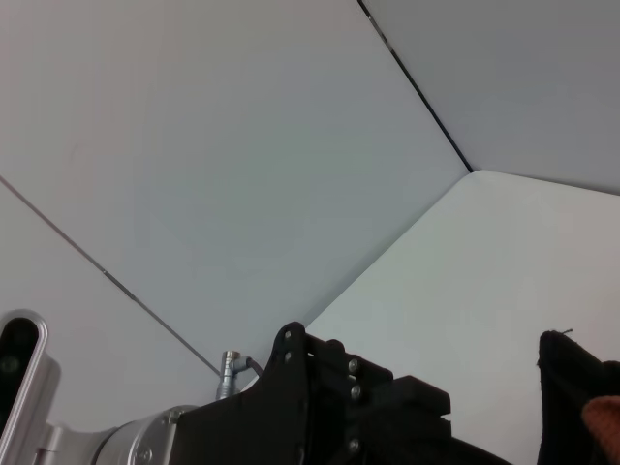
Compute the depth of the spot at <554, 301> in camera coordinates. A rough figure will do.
roughly 482 mm
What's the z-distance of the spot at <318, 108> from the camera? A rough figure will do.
roughly 645 mm
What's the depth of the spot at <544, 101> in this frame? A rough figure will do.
roughly 520 mm
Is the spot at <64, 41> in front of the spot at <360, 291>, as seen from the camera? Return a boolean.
true
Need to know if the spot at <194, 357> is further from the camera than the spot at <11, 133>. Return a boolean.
true
